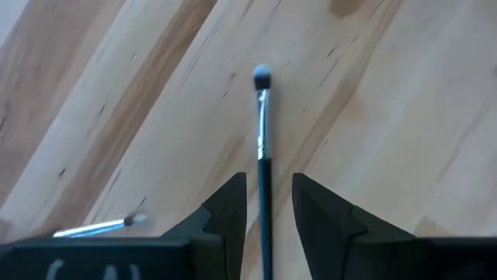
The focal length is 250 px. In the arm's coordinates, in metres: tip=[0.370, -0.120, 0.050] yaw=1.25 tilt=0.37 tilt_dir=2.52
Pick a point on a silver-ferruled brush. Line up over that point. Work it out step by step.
Silver-ferruled brush: at (264, 140)
Going straight down, the gripper lands at: (259, 174)
Error right in the picture: about 0.003 m
Error up in the picture: about 0.021 m
Picture right, in the arm's axes = (cos(yaw), sin(yaw)) = (cos(1.25), sin(1.25)) = (0.315, 0.949)
Picture up, in the arm's axes = (-sin(yaw), cos(yaw)) = (-0.949, 0.315)
Move = error right * picture right + error up * picture up = 0.003 * (0.315, 0.949) + 0.021 * (-0.949, 0.315) = (-0.019, 0.009) m
Goal = tip + move = (0.370, -0.120) + (-0.019, 0.009) = (0.351, -0.111) m
Length of the move = sqrt((-0.019)^2 + 0.009^2) = 0.021 m
Lined up before moving (within 0.02 m)? 0.021 >= 0.02, so no
